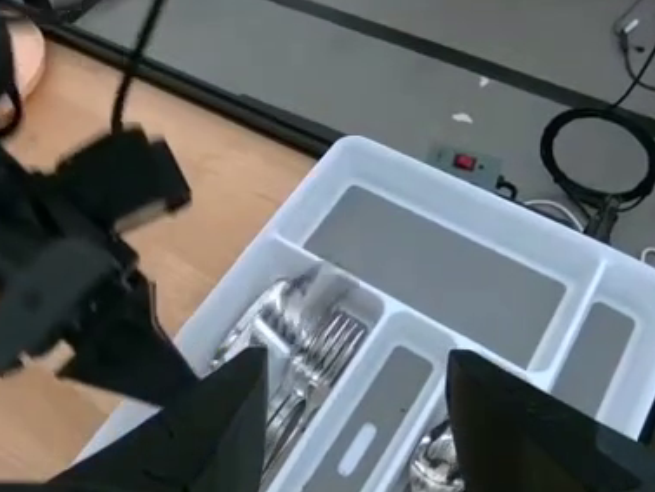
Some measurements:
I'd like the distance from the camera to the spot at pixel [204, 437]. Answer: ~0.067 m
I'd like the distance from the camera to the spot at pixel [529, 472]. Answer: ~0.075 m
I'd like the distance from the camera to the spot at pixel [315, 206]. Answer: ~0.501 m
